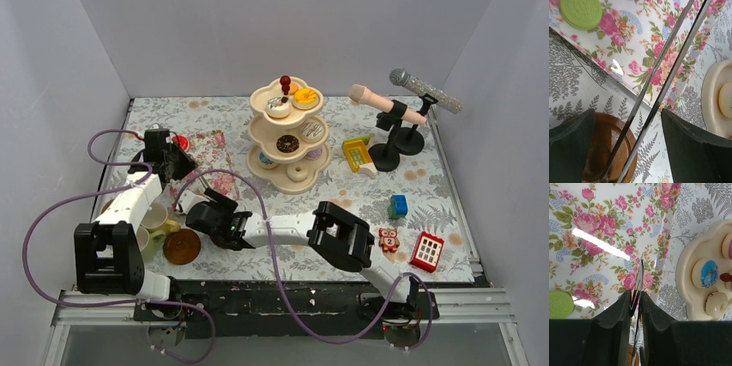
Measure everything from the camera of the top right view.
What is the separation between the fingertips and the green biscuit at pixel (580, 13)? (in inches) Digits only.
4.6
